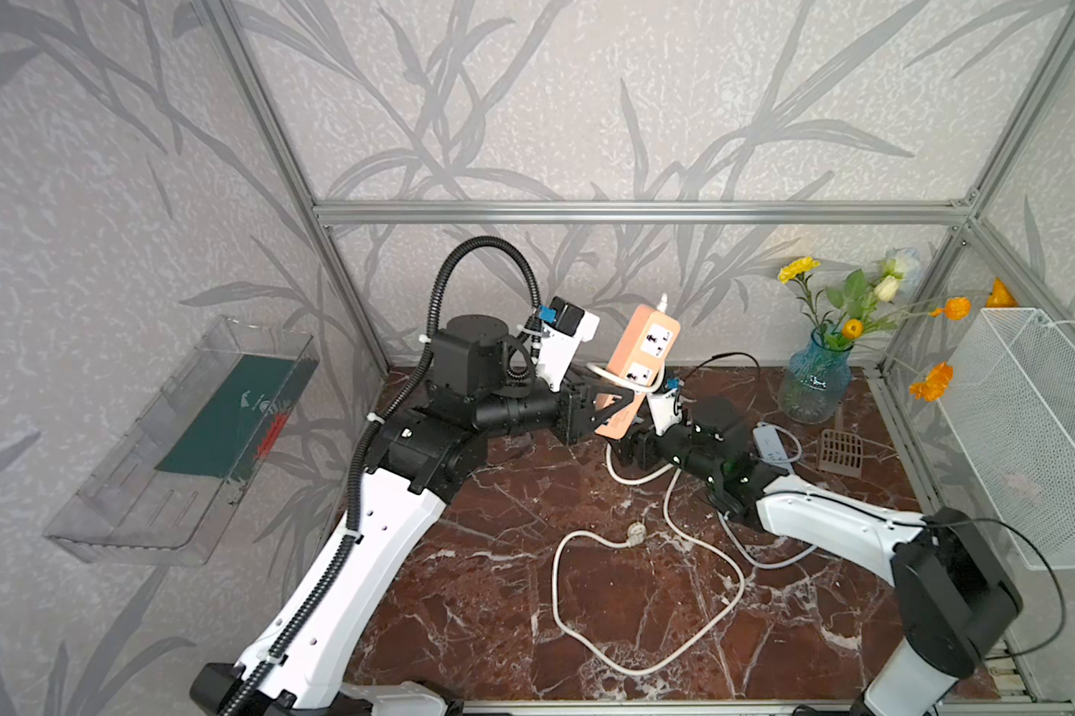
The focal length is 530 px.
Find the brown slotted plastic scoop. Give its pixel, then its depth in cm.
(842, 450), 105.1 cm
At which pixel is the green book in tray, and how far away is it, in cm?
(231, 435), 68.1 cm
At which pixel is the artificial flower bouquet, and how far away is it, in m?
(843, 316), 1.025 m
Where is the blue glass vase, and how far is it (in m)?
(814, 384), 1.048 m
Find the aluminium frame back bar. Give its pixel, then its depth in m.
(546, 213), 1.375 m
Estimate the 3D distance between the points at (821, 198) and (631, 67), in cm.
41.0
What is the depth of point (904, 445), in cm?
111.6
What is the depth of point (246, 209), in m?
0.822
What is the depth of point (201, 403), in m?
0.731
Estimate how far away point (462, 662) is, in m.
0.823
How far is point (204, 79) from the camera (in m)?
0.734
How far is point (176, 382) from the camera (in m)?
0.686
